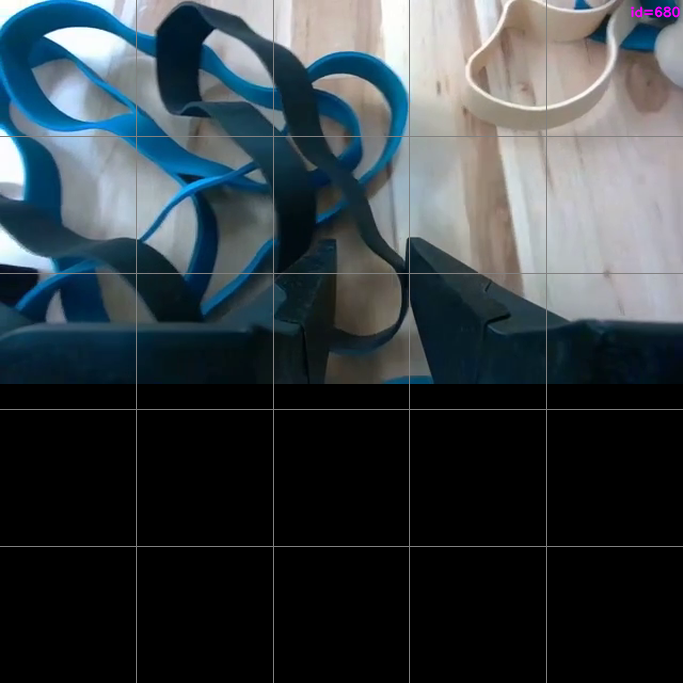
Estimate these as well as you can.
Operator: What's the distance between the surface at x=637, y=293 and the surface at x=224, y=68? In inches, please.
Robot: 7.1
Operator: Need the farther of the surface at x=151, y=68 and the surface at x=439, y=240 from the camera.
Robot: surface at x=151, y=68
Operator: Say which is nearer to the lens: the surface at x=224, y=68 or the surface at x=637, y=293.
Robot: surface at x=637, y=293
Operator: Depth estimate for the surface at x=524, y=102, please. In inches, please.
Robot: 5.7
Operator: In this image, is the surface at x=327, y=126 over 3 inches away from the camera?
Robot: yep
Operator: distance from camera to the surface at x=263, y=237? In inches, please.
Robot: 5.2
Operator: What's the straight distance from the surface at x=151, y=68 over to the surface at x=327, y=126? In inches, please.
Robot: 3.6
